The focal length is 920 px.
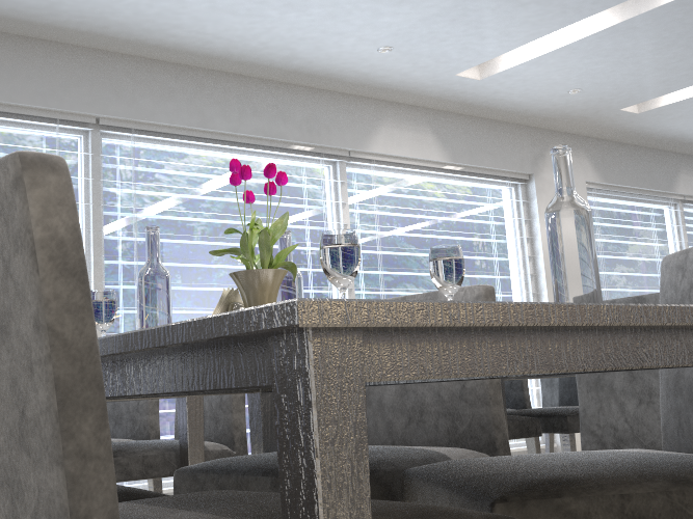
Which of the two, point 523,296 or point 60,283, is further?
point 523,296

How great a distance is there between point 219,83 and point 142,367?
469cm

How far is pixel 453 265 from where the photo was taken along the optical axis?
4.44ft

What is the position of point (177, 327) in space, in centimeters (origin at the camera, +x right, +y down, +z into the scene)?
(-14, 6, 76)

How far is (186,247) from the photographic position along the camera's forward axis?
5.30 metres

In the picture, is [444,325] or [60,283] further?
[444,325]

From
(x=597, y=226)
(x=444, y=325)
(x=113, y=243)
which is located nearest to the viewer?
(x=444, y=325)

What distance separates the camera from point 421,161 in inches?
254

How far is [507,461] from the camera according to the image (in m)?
1.31

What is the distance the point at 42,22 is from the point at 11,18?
15cm

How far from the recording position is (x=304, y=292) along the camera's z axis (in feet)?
19.0

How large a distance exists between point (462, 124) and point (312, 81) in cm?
143

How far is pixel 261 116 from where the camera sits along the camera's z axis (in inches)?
219

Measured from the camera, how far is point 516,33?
5.24 metres

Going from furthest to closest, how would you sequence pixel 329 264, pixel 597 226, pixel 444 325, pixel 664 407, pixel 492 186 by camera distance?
pixel 597 226 > pixel 492 186 > pixel 664 407 > pixel 329 264 > pixel 444 325

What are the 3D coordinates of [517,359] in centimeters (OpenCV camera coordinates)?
(15, 9, 82)

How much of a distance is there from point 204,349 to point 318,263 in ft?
16.7

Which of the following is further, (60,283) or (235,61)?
(235,61)

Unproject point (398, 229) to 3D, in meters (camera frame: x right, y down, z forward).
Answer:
(0.35, -0.21, 6.38)

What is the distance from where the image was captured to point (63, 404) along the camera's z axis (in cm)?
64

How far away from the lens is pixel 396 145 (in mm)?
6255

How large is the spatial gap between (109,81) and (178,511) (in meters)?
4.39

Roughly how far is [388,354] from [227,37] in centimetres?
446
